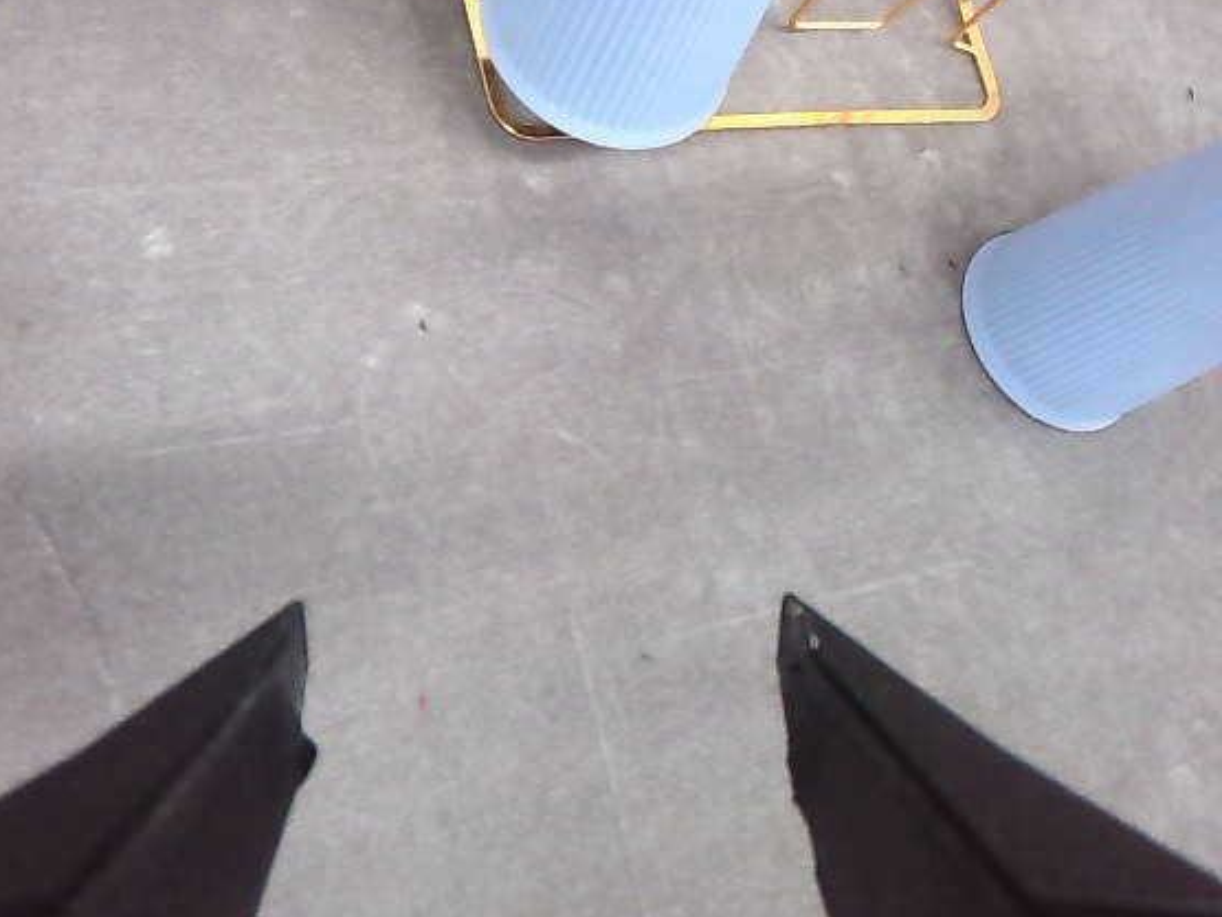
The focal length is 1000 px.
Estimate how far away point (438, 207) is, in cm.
32.9
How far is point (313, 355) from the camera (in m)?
0.298
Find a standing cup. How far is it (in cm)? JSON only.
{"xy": [1108, 300], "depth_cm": 33.9}
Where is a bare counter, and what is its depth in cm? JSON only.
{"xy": [143, 308], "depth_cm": 28.6}
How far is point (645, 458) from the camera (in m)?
0.323
